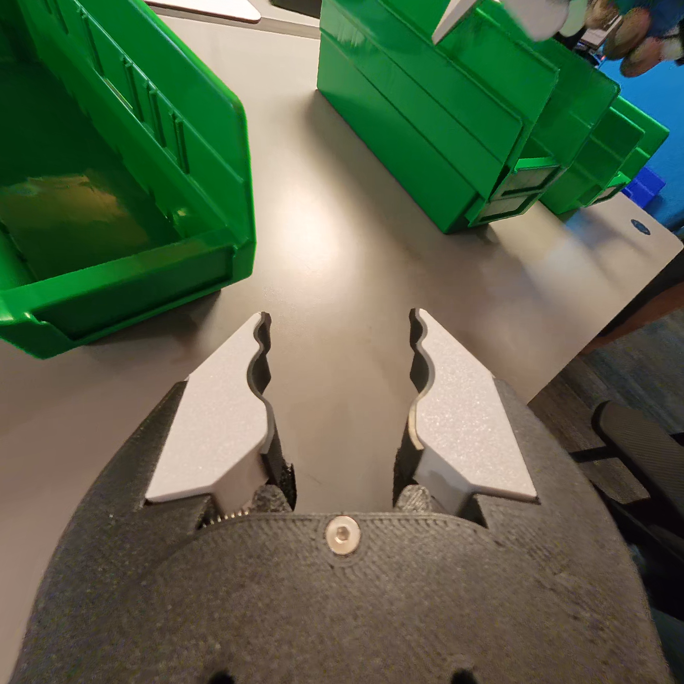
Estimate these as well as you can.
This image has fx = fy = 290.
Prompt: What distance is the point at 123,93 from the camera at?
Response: 158 mm

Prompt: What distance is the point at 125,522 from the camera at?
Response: 56 mm

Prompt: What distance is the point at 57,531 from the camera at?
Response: 111 mm

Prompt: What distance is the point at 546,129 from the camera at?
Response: 255 mm

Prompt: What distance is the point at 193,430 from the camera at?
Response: 74 mm

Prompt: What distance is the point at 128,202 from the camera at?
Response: 193 mm

